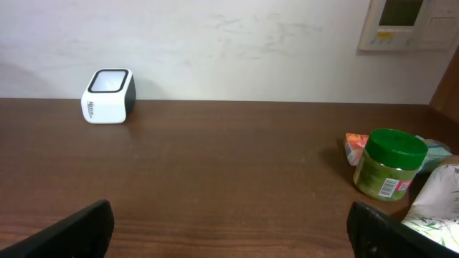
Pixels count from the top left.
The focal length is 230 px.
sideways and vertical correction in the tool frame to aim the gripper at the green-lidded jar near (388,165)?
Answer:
right by 8.0 inches / down by 3.7 inches
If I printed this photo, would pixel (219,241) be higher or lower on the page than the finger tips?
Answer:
lower
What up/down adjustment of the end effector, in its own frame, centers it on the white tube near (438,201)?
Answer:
down by 5.6 inches
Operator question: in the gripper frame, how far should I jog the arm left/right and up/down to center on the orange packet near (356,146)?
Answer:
right by 8.8 inches / down by 4.9 inches
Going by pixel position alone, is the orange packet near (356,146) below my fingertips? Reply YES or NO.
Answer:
NO
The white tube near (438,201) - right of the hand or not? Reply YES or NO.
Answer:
YES
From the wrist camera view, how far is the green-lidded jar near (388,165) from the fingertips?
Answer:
about 11.3 inches
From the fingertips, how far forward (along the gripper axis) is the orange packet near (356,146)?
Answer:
about 11.2 inches
